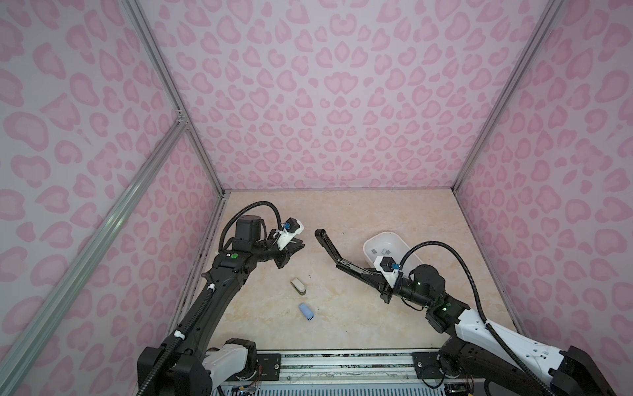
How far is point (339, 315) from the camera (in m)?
0.85
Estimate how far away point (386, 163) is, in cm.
115.5
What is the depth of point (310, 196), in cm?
121.0
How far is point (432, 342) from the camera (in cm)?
79.4
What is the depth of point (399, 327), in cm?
82.6
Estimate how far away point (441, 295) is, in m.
0.61
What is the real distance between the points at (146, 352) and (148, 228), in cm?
51.9
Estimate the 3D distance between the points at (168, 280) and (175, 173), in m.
0.40
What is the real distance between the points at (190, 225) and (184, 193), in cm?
13.2
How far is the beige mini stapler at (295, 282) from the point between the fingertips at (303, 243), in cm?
20.2
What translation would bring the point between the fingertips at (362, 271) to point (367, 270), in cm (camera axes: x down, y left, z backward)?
-0.6, -1.4, 1.0
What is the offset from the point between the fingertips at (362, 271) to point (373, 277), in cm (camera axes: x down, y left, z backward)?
0.4, -2.6, 4.7
